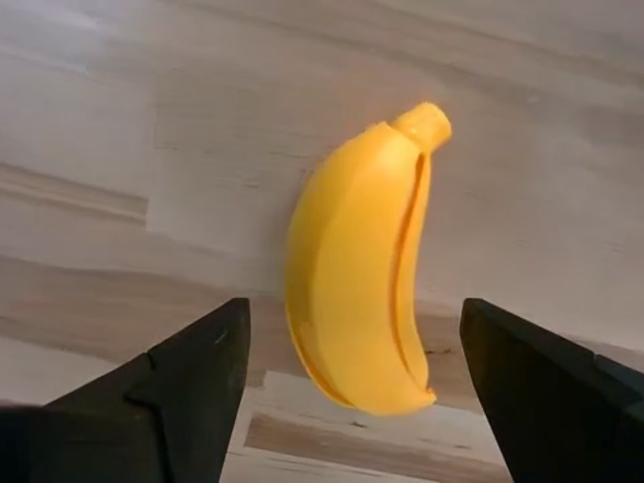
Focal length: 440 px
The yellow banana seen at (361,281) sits 104 mm from the camera.
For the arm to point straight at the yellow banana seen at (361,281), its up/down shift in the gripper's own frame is 12 mm up.
